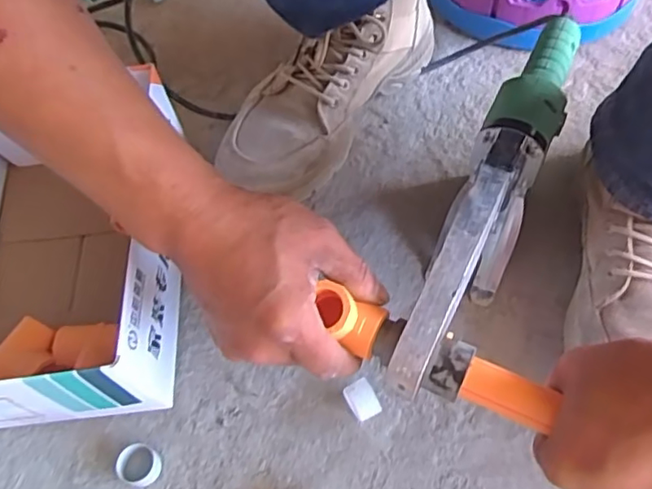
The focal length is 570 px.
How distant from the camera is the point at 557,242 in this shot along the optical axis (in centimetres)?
48.9

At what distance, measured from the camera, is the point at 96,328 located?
0.443m

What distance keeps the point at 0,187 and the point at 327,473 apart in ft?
1.355

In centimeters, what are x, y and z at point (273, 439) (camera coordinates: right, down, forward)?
(-3.9, 14.7, 42.2)

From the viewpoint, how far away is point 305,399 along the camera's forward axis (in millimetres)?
437

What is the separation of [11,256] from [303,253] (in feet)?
1.122

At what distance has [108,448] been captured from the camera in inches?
16.86

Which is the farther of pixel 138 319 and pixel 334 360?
pixel 138 319

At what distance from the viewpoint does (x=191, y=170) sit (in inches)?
12.40

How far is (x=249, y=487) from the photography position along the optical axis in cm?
40.5

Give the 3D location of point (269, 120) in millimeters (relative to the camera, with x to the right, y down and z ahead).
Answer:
(-51, -111, 519)

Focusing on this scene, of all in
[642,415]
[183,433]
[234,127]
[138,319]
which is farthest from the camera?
[234,127]

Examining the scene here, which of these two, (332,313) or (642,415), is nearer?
(642,415)

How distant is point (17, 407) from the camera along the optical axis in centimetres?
38.8

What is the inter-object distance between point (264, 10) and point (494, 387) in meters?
0.537

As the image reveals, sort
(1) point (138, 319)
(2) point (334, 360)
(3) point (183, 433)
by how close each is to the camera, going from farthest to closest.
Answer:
(3) point (183, 433) → (1) point (138, 319) → (2) point (334, 360)

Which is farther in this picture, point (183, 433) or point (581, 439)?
point (183, 433)

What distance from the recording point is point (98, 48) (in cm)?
30.3

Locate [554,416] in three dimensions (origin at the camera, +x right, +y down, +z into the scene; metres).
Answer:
(0.126, 0.095, 0.308)

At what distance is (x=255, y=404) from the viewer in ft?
1.436

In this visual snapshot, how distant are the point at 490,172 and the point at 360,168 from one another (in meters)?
0.198

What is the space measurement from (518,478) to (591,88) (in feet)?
1.324

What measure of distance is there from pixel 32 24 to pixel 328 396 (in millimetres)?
307
